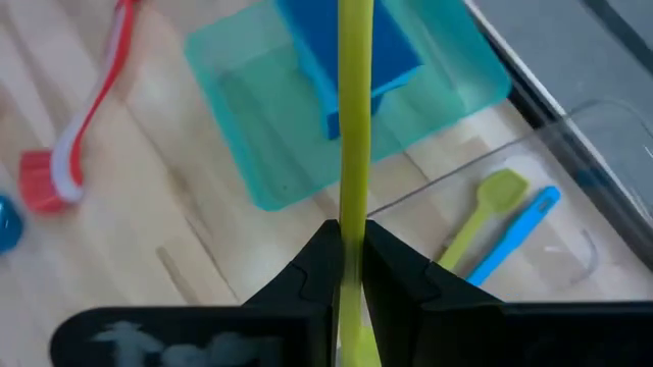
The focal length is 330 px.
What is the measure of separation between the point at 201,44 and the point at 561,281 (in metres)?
0.426

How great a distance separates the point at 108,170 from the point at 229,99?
15.0 cm

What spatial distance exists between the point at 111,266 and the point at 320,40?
11.99 inches

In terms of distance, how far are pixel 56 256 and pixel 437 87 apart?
441 millimetres

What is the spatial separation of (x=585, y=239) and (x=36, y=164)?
0.559 meters

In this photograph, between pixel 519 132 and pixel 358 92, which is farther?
pixel 519 132

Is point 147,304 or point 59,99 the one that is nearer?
point 147,304

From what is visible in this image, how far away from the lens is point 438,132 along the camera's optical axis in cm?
35.6

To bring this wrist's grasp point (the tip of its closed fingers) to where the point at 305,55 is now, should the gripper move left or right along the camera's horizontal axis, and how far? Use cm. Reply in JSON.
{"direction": "left", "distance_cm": 2.5}

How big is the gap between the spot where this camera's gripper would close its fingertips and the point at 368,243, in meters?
0.020

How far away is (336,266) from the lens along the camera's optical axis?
75 millimetres

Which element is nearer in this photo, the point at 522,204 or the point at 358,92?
the point at 358,92

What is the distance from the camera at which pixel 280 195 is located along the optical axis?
0.347 metres

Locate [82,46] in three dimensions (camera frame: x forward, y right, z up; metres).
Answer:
(0.376, -0.279, 0.154)

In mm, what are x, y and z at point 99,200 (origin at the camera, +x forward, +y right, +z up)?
(348, -239, -21)

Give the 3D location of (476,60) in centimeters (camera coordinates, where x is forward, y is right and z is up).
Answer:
(32.1, 14.8, 11.7)

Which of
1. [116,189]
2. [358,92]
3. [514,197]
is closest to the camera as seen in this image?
[358,92]

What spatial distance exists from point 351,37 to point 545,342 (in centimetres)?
6.9

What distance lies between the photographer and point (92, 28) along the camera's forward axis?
37.9 cm

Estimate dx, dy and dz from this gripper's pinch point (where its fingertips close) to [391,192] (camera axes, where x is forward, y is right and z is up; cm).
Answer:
(23.8, 5.8, 0.6)

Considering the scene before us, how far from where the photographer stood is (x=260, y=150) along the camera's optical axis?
1.165ft

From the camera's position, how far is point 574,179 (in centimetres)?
34.6

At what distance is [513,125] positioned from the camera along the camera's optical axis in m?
0.357

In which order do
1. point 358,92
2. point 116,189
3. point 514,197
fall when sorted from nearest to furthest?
point 358,92
point 514,197
point 116,189

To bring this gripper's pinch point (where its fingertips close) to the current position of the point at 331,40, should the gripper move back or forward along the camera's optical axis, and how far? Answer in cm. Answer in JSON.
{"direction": "forward", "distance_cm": 12.1}

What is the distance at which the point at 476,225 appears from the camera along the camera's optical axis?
0.330 meters

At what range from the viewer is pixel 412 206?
1.129 ft
